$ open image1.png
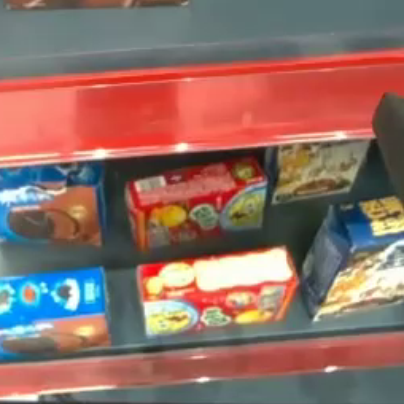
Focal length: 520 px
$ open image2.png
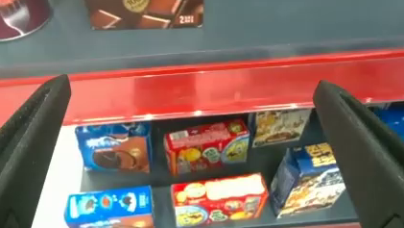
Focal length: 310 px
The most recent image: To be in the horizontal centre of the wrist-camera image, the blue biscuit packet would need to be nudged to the right.
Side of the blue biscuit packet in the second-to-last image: left.
